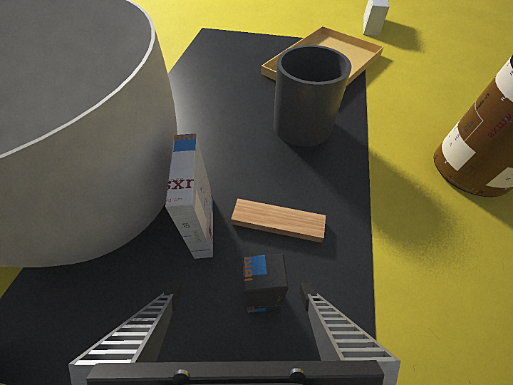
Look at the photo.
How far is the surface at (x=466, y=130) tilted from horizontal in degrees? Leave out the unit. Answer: 90
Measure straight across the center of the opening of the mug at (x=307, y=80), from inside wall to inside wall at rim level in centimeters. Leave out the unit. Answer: 6.2
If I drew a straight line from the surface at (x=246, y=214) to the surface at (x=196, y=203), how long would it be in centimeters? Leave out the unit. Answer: 7.5
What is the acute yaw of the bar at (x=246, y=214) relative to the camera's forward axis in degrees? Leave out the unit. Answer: 77
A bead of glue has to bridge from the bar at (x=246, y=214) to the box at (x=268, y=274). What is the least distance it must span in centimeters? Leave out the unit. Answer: 4.2
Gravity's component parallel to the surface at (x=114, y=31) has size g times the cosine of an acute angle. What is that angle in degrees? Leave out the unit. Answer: 2
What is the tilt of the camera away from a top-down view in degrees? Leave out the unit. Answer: 35
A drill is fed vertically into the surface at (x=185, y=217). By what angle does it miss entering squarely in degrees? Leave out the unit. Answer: 90
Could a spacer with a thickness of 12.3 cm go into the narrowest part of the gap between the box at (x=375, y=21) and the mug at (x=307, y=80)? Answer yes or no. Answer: yes
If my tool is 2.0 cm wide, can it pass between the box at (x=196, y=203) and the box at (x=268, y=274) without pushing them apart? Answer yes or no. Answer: yes
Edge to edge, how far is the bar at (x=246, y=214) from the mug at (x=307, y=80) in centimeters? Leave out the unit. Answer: 8.9
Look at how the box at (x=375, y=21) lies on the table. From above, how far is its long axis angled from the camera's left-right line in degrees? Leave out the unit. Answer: 76
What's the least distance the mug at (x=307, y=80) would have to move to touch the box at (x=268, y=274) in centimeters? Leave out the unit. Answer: 15.3
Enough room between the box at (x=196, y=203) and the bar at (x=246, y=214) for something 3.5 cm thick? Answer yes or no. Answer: no
